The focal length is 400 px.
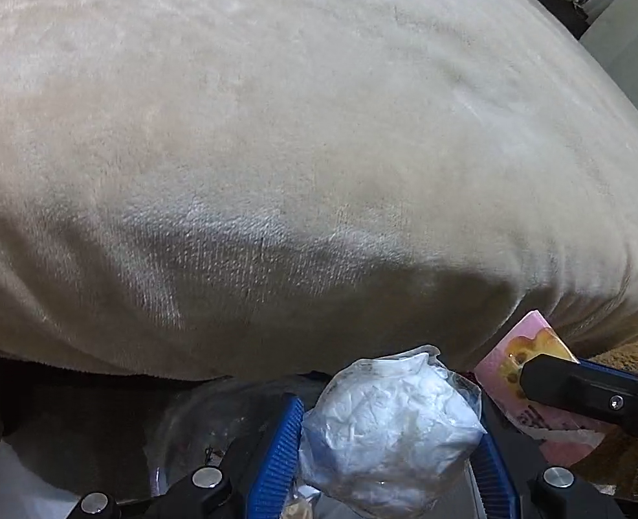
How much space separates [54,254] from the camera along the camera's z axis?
11.8cm

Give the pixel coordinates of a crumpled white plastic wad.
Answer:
[390, 444]

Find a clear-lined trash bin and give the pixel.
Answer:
(203, 428)

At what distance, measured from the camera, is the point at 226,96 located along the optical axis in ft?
0.472

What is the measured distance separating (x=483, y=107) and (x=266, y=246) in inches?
7.04

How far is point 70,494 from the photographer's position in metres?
0.379

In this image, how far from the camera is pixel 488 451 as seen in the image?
0.080 metres

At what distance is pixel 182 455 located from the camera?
0.396 meters

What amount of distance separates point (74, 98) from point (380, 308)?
0.518ft

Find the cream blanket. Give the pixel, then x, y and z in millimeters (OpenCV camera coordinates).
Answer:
(253,130), at (-25, -48, 143)

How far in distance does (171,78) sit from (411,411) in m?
0.142

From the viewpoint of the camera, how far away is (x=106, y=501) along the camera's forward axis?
6.6cm

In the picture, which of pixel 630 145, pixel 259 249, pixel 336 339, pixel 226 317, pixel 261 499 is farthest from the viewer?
pixel 630 145

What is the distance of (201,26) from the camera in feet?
0.515

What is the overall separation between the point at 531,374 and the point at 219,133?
14.7 centimetres

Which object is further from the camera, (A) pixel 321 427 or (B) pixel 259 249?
(B) pixel 259 249

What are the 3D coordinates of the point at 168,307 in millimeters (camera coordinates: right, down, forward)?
(-61, 18, 152)

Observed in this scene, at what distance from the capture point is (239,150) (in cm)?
13.7

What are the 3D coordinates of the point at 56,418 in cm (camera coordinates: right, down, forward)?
(-36.0, 19.2, 41.8)

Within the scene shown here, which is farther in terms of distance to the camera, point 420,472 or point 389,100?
point 389,100
